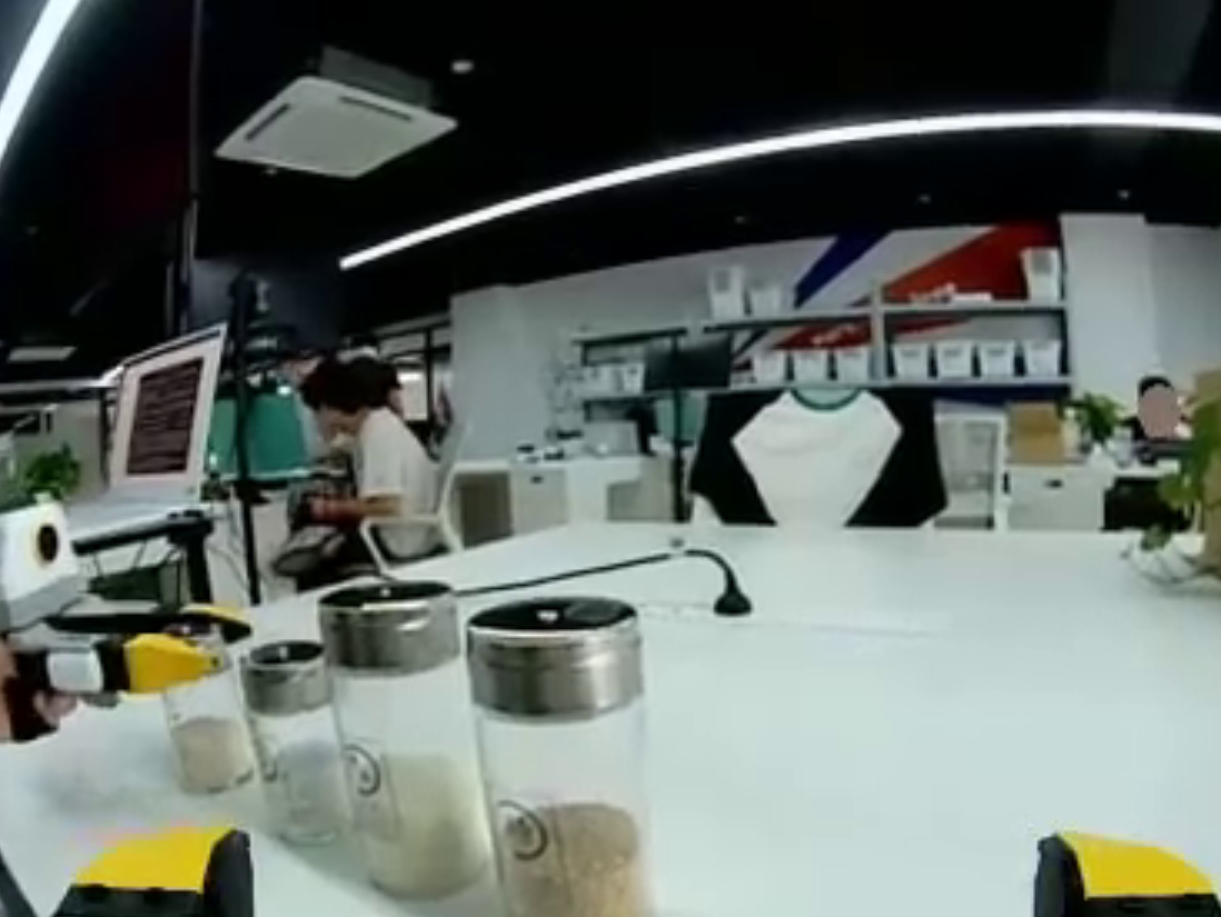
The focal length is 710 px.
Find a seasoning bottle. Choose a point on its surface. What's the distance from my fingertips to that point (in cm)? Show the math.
Where the fingertips would meet: pixel (703, 815), depth ≈ 12.8 cm
Seasoning bottle: pixel (558, 661), depth ≈ 18.8 cm
Ahead = object depth - fingertip depth = 18.8 - 12.8 = 6.0 cm
Right of the fingertips ≈ -3.4 cm
Down from the fingertips ≈ -1.9 cm
Total distance = sqrt(ahead^2 + right^2 + down^2) = sqrt(6.0^2 + (-3.4)^2 + (-1.9)^2) = 7.2 cm
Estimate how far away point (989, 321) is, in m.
4.54
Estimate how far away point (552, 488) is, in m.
3.62
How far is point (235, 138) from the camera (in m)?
2.54
